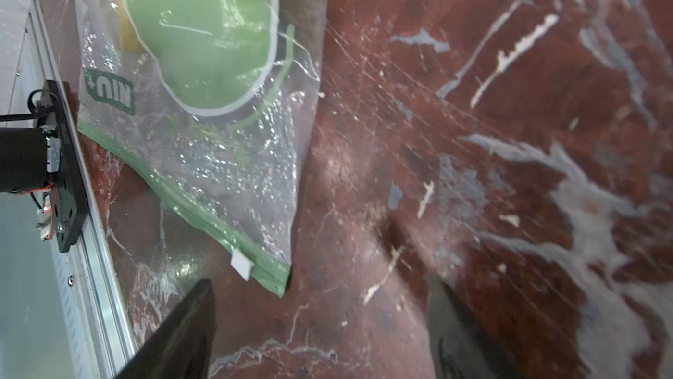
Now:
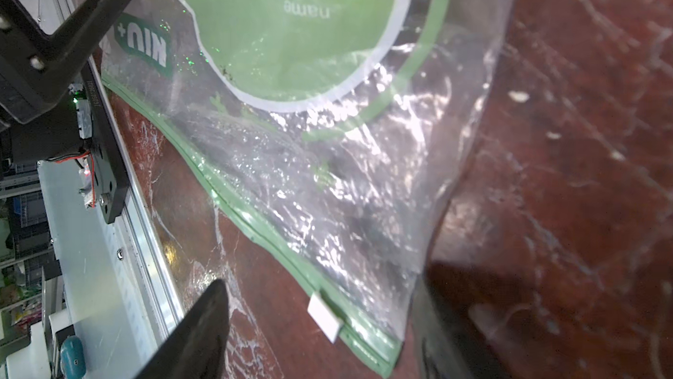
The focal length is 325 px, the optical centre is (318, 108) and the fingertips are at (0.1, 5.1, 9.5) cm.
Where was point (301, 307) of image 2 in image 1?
[225, 264]
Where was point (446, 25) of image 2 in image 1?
[296, 48]
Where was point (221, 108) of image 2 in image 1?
[173, 126]
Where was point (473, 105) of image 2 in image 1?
[313, 95]
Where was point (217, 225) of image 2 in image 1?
[161, 224]
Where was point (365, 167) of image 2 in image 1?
[266, 144]
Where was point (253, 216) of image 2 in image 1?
[194, 205]
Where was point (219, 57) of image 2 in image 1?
[174, 85]
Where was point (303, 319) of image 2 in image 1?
[228, 276]
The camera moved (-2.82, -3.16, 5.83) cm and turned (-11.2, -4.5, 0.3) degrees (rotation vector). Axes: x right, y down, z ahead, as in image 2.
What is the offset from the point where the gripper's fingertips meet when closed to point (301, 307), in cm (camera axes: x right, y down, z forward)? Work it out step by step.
In image 1: (225, 264)
Lens distortion: small
Without the rotation = (225, 264) rotated by (11.2, 4.5, -0.3) degrees = (258, 190)
Disparity in y = 190 - 307 = -117 px
Pixels from centre = 190 - 108 = 82 px
Depth = (focal length × move down - pixels from centre × move ahead) / disparity = (325 × (-3.16) - 82 × 5.83) / (-117) = (-1027 - 478.06) / (-117) = -1505.06 / (-117) = 12.9 cm
Right of the camera ≈ -0.7 cm
Down from the camera ≈ 7.4 cm
Offset = (right, down, depth) - fingertips = (-0.7, 7.4, 12.9) - (0.1, 5.1, 9.5) = (-0.8, 2.3, 3.4) cm
Between the fingers? no
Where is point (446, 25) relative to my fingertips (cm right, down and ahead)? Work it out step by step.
In image 1: (296, 48)
Lens distortion: small
Without the rotation = (296, 48) rotated by (11.2, 4.5, -0.3) degrees = (321, -21)
Disparity in x = 321 - 446 = -125 px
Pixels from centre = 321 - 318 = 3 px
Depth = (focal length × move right - pixels from centre × move ahead) / disparity = (325 × (-2.82) - 3 × 5.83) / (-125) = (-916.5 - 17.49) / (-125) = -933.99 / (-125) = 7.5 cm
Right of the camera = (x - centre x) × depth / focal length = (446 - 318) × 7.5 / 325 = 3.0 cm
Down from the camera = (y - centre y) × depth / focal length = (25 - 108) × 7.5 / 325 = -1.9 cm
Offset = (right, down, depth) - fingertips = (3.0, -1.9, 7.5) - (0.1, 5.1, 9.5) = (2.9, -7.0, -2.0) cm
Between the fingers? no
